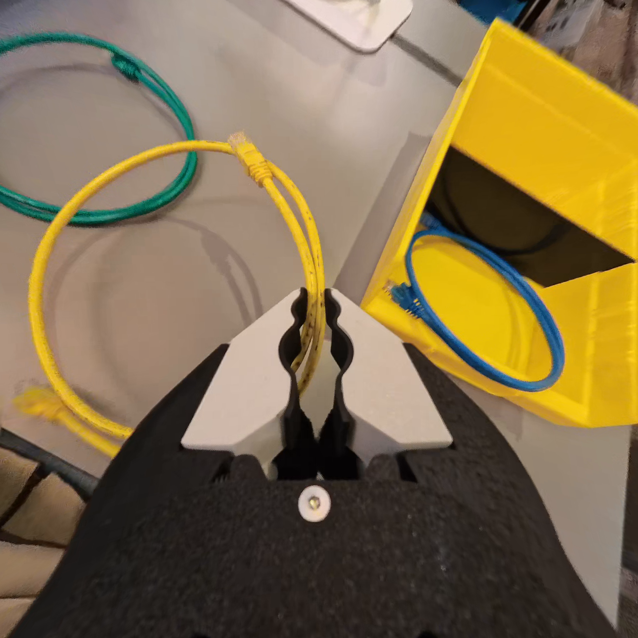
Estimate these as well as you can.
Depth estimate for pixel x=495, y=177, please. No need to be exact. 22 cm
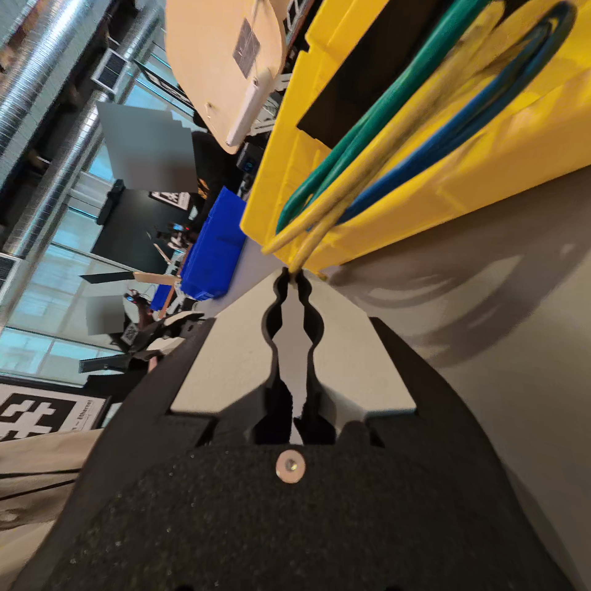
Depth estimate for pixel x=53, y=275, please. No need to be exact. 433 cm
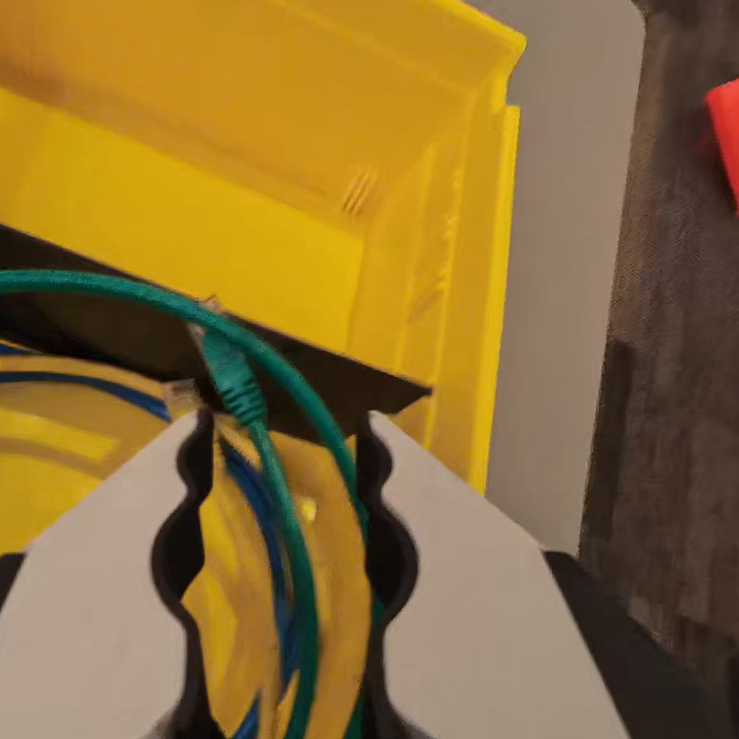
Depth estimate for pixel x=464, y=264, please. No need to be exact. 25 cm
